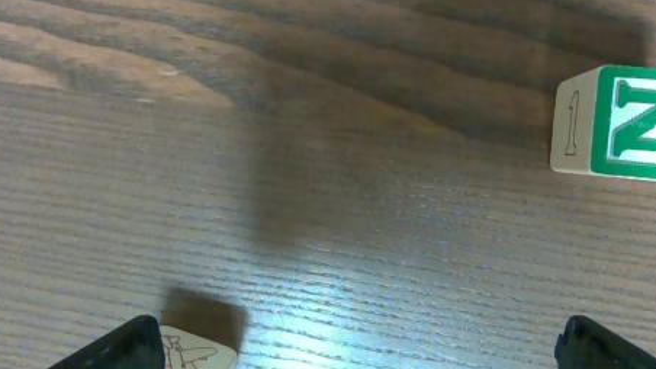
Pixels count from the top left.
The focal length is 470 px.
[request] distance camera the spot at pixel (192,34)
In millimeters, please.
[reply] roughly 162 mm
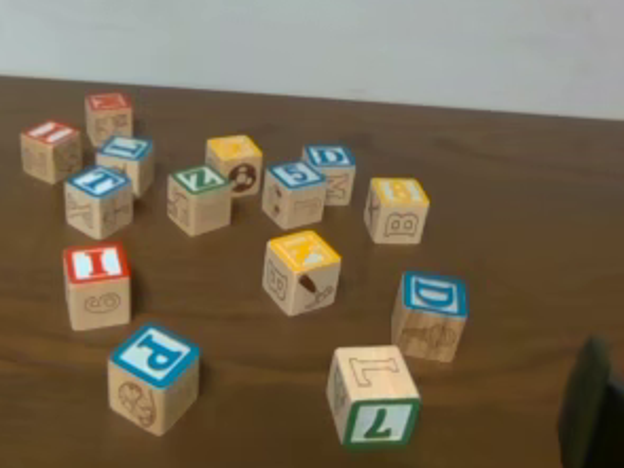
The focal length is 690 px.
[request] distance camera the spot at pixel (381,354)
In millimeters, please.
[reply] roughly 313 mm
